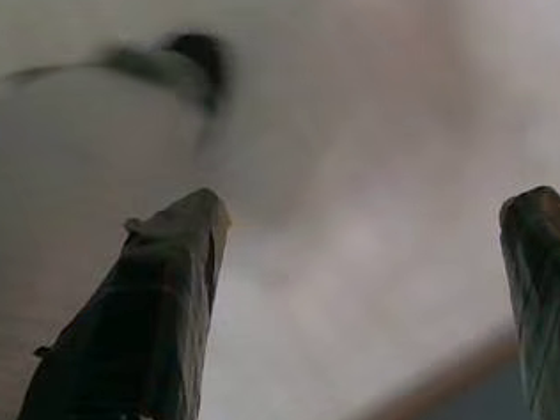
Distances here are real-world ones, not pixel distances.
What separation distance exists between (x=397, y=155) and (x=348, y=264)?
105 millimetres

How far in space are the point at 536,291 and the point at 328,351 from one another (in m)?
0.57

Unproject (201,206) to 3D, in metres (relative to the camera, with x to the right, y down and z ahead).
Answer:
(-0.011, -0.001, 0.105)

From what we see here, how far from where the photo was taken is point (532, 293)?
0.09 metres

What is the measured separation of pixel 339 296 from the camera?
2.112 feet

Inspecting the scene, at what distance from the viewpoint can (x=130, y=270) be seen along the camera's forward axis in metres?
0.08

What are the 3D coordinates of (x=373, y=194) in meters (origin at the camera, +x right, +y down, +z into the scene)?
(0.080, -0.015, 0.623)

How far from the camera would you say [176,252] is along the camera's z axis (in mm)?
85

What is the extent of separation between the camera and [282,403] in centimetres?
65.8

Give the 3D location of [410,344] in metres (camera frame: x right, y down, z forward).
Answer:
(0.115, 0.117, 0.654)

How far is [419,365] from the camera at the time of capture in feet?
2.16

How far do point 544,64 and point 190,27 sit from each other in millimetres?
301

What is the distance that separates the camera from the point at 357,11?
57.8 centimetres

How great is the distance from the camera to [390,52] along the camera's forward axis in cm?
59.0

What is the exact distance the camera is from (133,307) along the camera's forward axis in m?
0.08

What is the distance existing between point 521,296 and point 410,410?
593mm

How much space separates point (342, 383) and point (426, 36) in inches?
12.21
